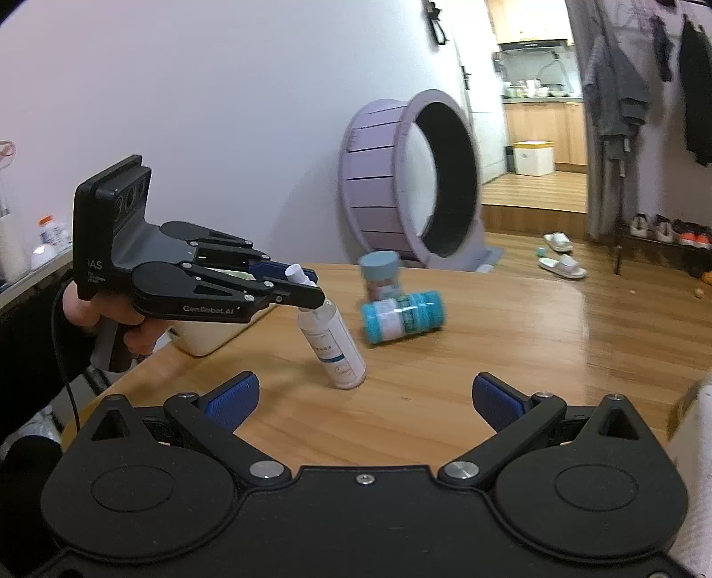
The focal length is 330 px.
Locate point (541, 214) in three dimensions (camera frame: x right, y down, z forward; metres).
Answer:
(1.099, -0.505, 1.819)

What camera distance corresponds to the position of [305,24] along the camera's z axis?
1062mm

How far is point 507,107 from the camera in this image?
2801 mm

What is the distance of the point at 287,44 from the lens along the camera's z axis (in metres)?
1.035

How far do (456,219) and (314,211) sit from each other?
78.8 cm

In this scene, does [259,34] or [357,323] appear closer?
[357,323]

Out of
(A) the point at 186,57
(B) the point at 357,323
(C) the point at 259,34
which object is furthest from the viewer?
(C) the point at 259,34

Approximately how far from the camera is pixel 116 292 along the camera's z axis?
19.1 centimetres

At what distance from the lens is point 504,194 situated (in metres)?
2.212

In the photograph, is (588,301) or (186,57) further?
(588,301)

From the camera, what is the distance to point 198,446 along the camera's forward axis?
0.219ft

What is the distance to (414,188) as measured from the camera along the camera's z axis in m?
1.731

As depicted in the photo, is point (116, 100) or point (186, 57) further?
point (186, 57)

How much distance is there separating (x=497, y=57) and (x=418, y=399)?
366.3 centimetres

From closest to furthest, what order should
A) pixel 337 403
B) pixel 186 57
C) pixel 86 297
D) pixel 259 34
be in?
pixel 86 297, pixel 337 403, pixel 186 57, pixel 259 34

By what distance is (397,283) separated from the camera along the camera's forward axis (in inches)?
16.35

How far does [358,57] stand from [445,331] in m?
1.537

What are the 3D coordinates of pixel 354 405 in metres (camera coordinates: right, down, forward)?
(-0.010, 0.106, 0.310)

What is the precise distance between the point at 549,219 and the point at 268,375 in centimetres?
197.2

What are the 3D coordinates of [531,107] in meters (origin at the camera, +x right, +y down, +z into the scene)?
(1.664, -1.882, 2.641)

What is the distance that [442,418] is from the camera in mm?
273

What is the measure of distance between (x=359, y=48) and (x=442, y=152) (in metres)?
0.725

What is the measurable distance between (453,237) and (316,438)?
151.5cm
